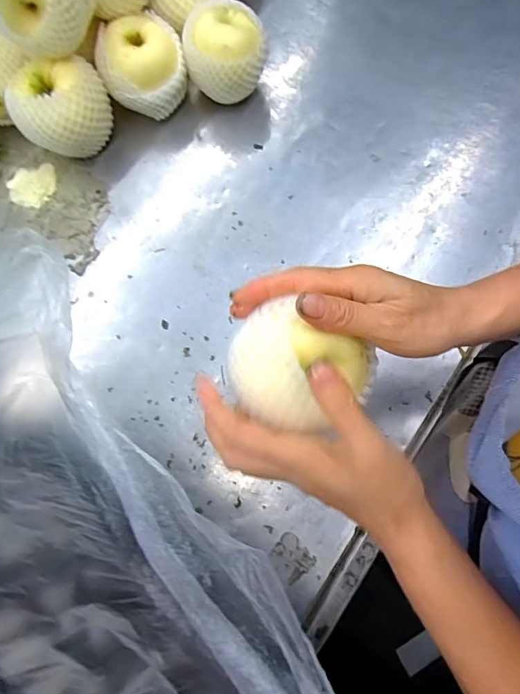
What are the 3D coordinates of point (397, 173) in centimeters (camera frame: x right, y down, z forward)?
(16.5, -20.7, 51.8)

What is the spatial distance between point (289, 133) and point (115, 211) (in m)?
0.230

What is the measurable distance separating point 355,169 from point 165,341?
0.994ft

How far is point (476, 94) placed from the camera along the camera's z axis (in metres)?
0.534

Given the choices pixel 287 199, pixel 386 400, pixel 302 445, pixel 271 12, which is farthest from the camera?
pixel 271 12

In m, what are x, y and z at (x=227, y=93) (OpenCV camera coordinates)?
(-0.038, -0.293, 0.505)

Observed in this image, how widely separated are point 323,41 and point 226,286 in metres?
0.355

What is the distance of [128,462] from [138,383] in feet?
0.610

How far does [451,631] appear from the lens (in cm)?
23.6

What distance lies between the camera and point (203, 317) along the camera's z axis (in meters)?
0.495

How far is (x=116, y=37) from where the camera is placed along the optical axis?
47.1 cm

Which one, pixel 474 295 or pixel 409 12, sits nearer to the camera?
pixel 474 295

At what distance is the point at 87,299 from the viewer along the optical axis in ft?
1.657

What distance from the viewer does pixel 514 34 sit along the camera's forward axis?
1.787 ft

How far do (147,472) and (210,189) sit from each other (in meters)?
0.346

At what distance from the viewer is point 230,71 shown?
0.477 meters

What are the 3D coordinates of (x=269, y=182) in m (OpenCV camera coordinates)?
(0.012, -0.196, 0.522)

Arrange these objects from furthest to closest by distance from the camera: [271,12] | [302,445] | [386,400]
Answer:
[271,12] → [386,400] → [302,445]

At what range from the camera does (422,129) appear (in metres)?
0.526

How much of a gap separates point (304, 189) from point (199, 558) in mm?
405

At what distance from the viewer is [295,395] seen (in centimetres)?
25.2

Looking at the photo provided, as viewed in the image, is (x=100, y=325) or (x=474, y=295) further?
(x=100, y=325)

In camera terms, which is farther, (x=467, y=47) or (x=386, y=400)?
(x=467, y=47)
